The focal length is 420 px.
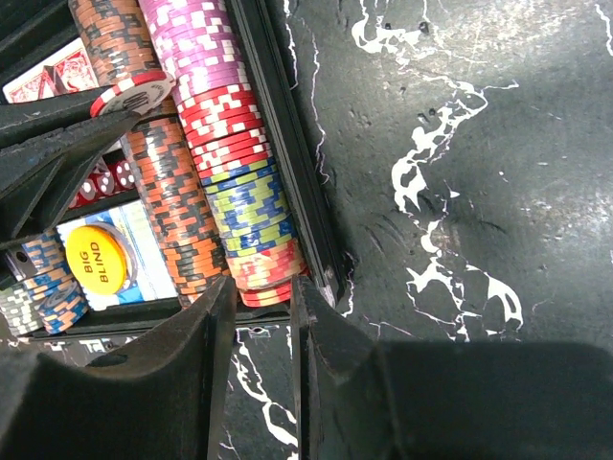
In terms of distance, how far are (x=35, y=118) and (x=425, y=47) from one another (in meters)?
0.167

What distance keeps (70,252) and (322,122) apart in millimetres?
188

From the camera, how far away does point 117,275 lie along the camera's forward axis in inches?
10.14

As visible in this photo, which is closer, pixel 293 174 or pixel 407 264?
pixel 293 174

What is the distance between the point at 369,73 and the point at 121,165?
0.499 feet

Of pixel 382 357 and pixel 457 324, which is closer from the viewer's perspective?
pixel 382 357

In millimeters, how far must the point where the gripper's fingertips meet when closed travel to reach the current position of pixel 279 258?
56

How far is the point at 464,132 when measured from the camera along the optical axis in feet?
0.639

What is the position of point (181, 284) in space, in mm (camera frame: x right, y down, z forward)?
(-69, 30, 225)

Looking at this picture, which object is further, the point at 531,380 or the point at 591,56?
the point at 591,56

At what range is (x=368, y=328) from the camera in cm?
24.5

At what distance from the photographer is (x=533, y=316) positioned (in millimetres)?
208

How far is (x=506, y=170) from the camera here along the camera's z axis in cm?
19.3

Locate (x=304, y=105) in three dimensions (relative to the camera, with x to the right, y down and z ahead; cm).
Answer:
(-0.2, -6.5, 21.9)

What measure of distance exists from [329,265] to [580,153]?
0.119 metres

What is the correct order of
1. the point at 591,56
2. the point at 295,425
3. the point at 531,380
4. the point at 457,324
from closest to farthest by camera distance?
the point at 531,380 < the point at 591,56 < the point at 457,324 < the point at 295,425

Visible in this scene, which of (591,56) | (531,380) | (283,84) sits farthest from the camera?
(283,84)

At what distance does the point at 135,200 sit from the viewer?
0.254m

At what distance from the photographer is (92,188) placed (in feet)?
0.840

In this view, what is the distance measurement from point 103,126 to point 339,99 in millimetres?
112

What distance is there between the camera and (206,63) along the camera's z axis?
7.21 inches

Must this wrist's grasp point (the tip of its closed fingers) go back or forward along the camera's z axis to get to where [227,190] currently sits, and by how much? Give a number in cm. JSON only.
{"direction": "forward", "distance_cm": 4.8}

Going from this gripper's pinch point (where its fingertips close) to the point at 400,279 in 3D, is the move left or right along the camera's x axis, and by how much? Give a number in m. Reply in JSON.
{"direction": "right", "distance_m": 0.067}

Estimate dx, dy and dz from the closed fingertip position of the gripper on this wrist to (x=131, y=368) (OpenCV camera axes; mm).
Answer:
(-11, 3, -84)

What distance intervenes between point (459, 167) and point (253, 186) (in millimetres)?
98

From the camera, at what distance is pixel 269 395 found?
29.1 centimetres

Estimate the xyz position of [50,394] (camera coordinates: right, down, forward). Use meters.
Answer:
(-0.023, 0.015, 0.036)
